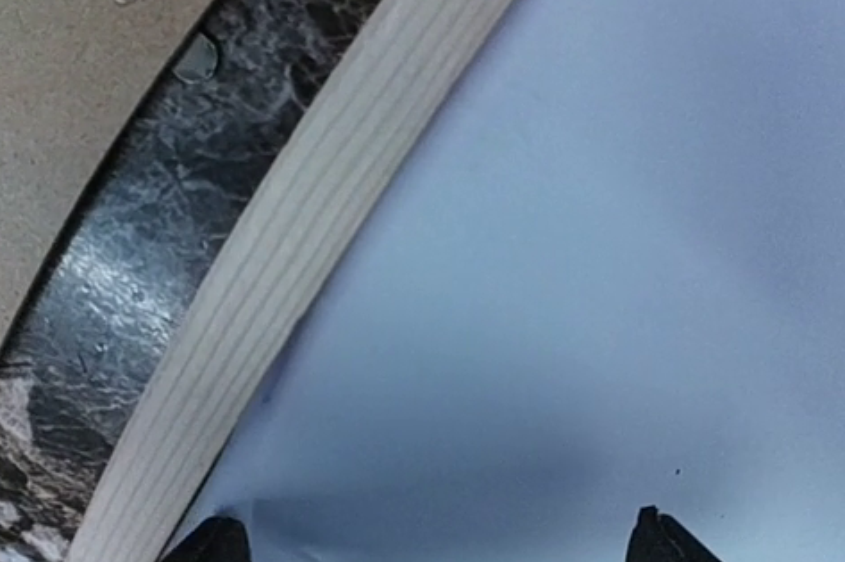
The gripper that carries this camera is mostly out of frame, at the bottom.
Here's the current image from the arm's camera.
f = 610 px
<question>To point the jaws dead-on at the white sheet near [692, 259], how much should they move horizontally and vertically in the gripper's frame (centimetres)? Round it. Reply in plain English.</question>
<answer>5 cm to the right and 4 cm up in the gripper frame.</answer>
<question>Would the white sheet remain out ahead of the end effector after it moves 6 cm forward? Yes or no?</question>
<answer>no</answer>
